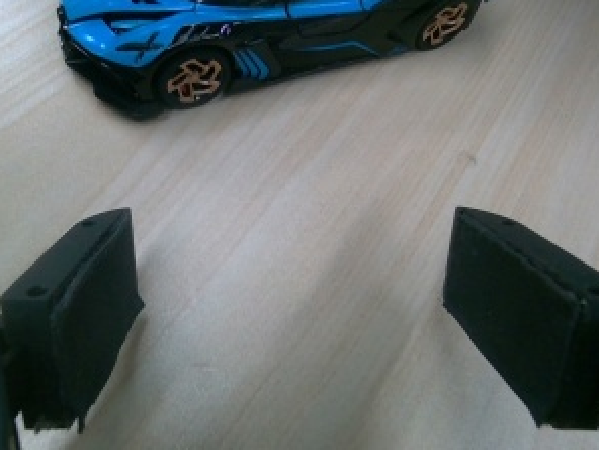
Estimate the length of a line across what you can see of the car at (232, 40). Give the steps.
Real size ≈ 13.1 cm
Opposite edges: (61, 40), (448, 40)
Size in the image = 448 − 61 = 387 px
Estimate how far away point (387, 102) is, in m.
0.147
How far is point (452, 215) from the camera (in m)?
0.128
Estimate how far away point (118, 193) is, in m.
0.122
